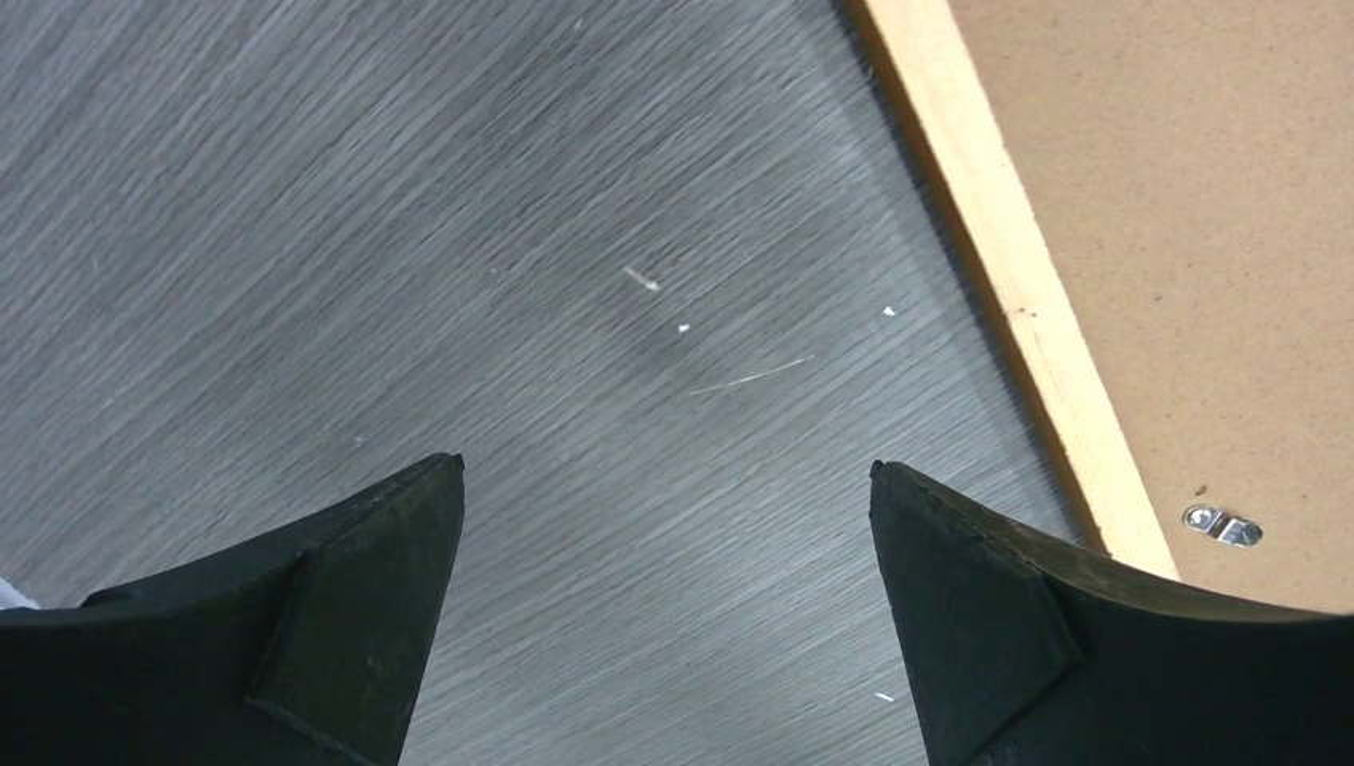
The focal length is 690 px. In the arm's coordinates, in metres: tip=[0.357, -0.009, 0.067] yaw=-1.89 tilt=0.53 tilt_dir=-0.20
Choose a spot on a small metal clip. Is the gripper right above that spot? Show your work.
Small metal clip: pixel (1238, 533)
Spot straight below the gripper: (680, 390)
Offset right in the picture ≈ 0.161 m
Offset up in the picture ≈ -0.038 m
Picture right, in the arm's axes = (cos(yaw), sin(yaw)) = (cos(-1.89), sin(-1.89)) = (-0.314, -0.949)
Picture up, in the arm's axes = (-sin(yaw), cos(yaw)) = (0.949, -0.314)
Move = offset right · picture right + offset up · picture up = 0.161 · (-0.314, -0.949) + (-0.038) · (0.949, -0.314) = (-0.087, -0.141) m
New position = tip + move = (0.357, -0.009) + (-0.087, -0.141) = (0.270, -0.150) m
Distance to move = √((-0.087)² + (-0.141)²) = 0.166 m
Lined up (within 0.02 m)? 0.166 ≥ 0.02, so no
